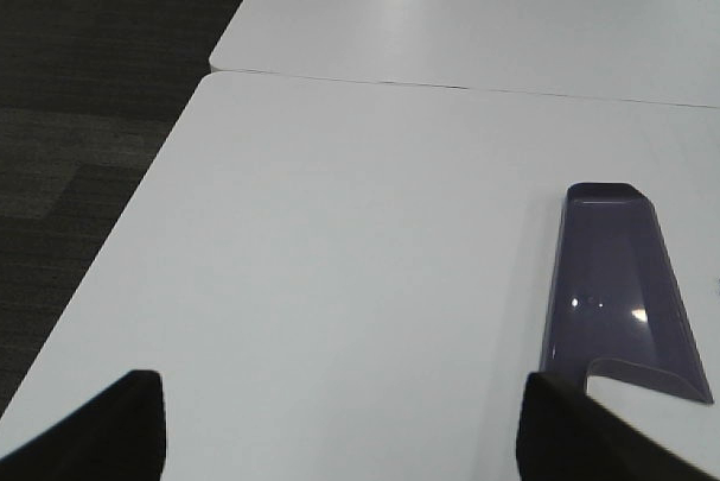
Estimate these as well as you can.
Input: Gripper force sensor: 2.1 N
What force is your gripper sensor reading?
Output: My gripper force sensor is reading 2.1 N.
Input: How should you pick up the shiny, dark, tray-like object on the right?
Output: Grip it gently by one of its raised side edges and keep it level as you lift, since its glossy surface may be slippery.
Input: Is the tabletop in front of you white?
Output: Yes, the tabletop is white.
Input: Which way is the dustpan at pixel (615, 279) from the fingertips, left or right, and how far (meters)?
Output: 0.214 m right
Input: How far past the fingertips, in the pointing direction, is the dustpan at pixel (615, 279) (meters)?
Output: approx. 0.316 m
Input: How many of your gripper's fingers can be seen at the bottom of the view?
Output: Two of my gripper's fingers can be seen.
